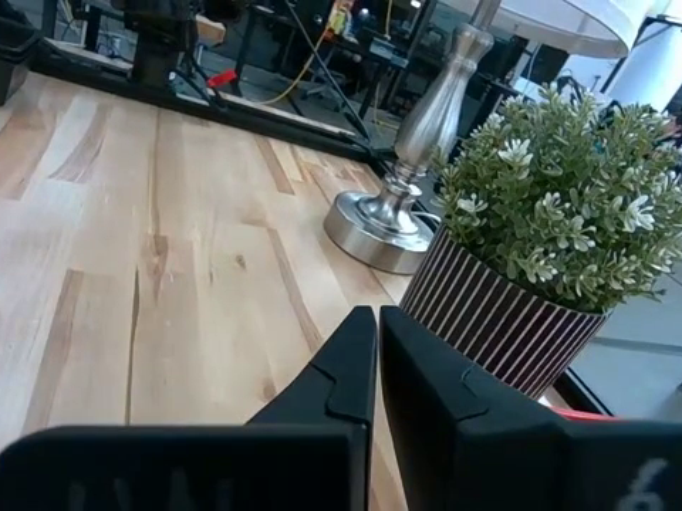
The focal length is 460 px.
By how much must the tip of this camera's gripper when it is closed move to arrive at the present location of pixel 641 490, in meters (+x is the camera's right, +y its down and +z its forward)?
(0.014, 0.000, -0.072)

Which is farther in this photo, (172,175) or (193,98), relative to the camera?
(193,98)

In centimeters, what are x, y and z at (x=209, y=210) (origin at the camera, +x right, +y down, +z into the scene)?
(-12.8, -4.4, 44.9)

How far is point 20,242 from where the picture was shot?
0.311 metres

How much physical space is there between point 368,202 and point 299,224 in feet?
0.274

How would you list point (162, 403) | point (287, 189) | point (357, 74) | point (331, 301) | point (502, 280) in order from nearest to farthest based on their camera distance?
point (162, 403) → point (502, 280) → point (331, 301) → point (287, 189) → point (357, 74)

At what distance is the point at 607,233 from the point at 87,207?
37.4 centimetres

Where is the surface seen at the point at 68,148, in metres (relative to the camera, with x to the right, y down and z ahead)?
(-0.263, -0.104, 0.444)

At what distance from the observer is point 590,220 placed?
0.251 metres

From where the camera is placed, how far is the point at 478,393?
2.54 inches

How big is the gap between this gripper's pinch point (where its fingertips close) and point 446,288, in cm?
21.4

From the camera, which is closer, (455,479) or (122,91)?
(455,479)

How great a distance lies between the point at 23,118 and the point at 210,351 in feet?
1.137

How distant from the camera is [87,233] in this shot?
34.7 cm

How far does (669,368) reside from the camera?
2.393 metres

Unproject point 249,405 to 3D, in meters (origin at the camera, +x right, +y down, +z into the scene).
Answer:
(-0.054, 0.088, 0.272)

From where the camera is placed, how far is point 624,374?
84.66 inches

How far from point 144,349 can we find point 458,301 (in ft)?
0.654

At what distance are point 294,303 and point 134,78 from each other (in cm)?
45.7

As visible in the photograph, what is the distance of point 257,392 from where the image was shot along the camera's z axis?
283 millimetres

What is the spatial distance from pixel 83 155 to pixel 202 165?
0.126 meters

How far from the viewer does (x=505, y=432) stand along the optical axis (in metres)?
0.046

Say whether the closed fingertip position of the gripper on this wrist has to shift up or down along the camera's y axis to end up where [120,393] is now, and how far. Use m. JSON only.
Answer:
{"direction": "down", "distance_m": 0.055}

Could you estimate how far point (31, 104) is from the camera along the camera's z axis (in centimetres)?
49.3

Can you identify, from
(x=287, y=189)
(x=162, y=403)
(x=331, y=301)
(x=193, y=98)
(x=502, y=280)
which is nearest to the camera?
(x=162, y=403)

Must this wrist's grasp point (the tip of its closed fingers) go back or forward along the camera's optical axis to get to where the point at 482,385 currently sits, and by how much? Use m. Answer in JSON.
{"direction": "back", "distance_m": 0.042}

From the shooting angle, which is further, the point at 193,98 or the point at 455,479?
the point at 193,98
